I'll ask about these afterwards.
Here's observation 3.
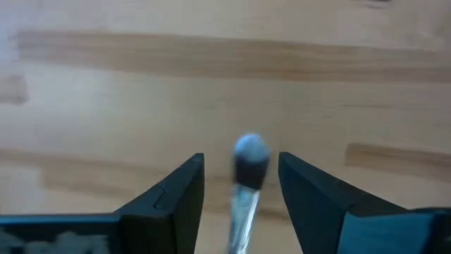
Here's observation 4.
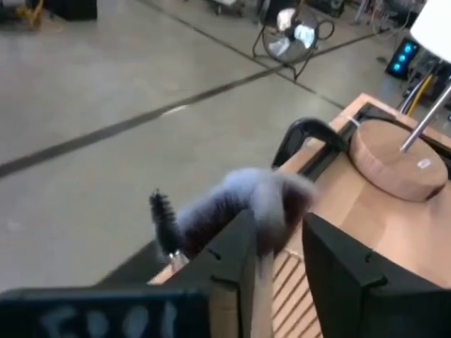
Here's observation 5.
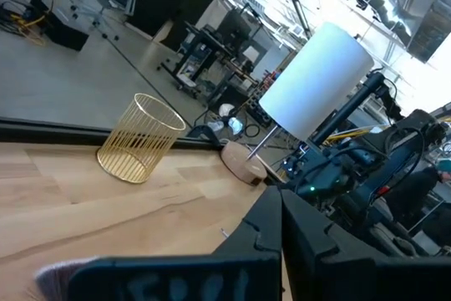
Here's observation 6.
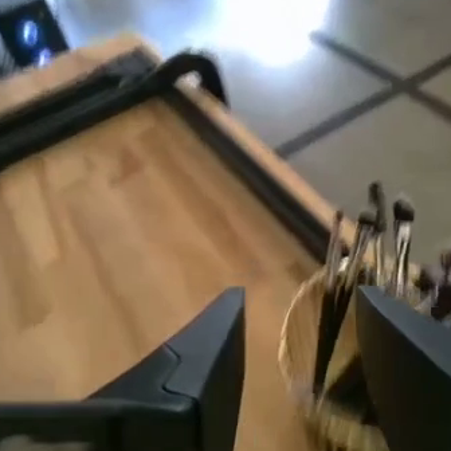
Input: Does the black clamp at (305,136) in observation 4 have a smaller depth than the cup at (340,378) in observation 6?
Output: No.
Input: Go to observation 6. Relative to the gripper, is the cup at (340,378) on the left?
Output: No.
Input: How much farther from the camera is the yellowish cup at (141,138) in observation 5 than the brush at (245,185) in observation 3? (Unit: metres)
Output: 0.22 m.
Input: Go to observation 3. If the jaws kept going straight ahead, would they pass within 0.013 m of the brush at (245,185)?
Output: No.
